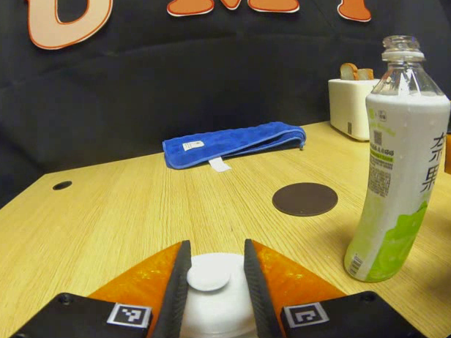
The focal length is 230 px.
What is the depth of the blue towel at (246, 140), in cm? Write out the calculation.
True span ≈ 36.0 cm
Edges: (165, 155), (303, 131)
Apparent span = √((303 − 165)² + (155 − 131)²) = 140 px
Depth = focal length × true span / apparent span = 230 × 36.0 / 140 = 59.1 cm
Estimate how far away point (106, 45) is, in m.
0.512
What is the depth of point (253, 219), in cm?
30.6
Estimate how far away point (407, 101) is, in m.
0.096
